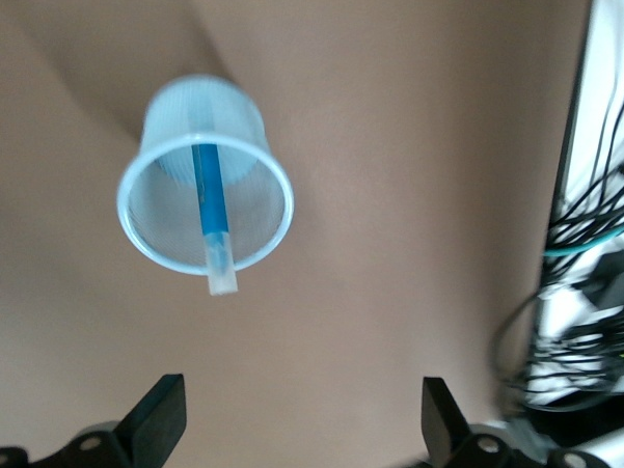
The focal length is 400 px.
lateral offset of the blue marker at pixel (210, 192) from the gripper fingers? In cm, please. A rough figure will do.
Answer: 6 cm left
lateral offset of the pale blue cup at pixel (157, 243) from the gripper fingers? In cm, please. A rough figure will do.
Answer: 9 cm left
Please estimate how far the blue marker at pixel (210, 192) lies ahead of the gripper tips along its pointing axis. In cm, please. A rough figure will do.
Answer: 8 cm
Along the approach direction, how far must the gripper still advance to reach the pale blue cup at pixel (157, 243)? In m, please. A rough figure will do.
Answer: 0.08 m
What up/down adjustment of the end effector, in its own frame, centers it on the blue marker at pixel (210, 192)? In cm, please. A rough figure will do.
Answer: 8 cm up
